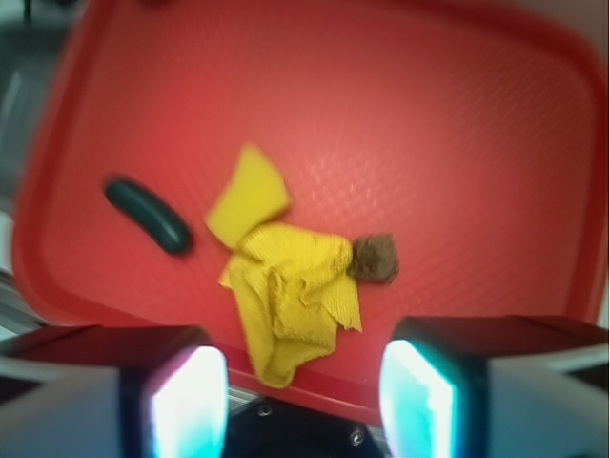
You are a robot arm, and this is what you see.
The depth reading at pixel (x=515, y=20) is 21.2 cm.
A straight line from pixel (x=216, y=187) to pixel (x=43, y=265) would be 15.1 cm long.
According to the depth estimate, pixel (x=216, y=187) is 22.7 cm from the camera.
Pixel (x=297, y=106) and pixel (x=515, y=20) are 17.7 cm apart.
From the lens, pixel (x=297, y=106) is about 22.7 cm away.
